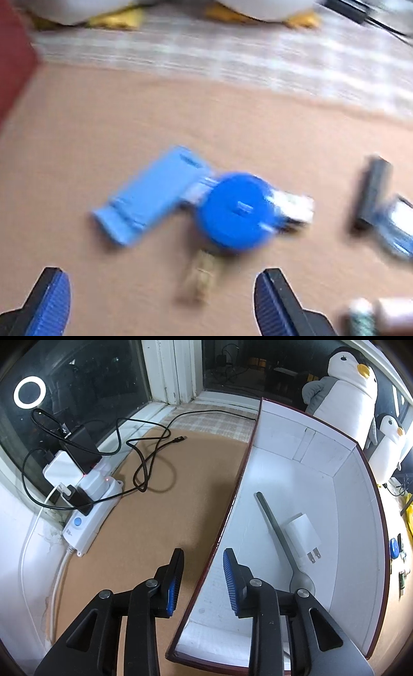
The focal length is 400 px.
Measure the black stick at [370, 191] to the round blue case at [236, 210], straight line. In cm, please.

9.4 centimeters

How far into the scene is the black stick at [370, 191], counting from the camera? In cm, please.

25.0 centimeters

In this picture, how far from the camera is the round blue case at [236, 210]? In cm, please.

23.8 centimeters

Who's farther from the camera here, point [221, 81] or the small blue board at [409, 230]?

Point [221, 81]

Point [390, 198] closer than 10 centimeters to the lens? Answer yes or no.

No

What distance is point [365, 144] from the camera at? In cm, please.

28.5 centimeters

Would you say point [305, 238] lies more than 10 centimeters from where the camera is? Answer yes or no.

Yes

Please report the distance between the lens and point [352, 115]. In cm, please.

29.8 centimeters

